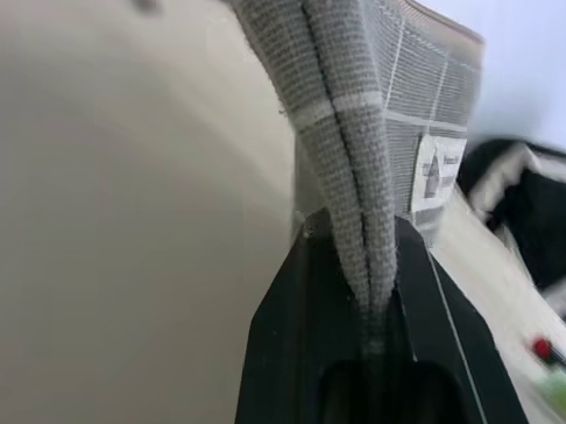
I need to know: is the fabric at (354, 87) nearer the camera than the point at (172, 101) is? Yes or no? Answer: yes
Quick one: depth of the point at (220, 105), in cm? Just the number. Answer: 24.2
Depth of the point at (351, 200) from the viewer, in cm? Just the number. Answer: 6.3
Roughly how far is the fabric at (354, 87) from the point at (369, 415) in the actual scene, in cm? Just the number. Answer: 4.4
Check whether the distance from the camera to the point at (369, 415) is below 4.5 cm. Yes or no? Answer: no
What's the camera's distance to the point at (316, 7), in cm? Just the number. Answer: 5.9
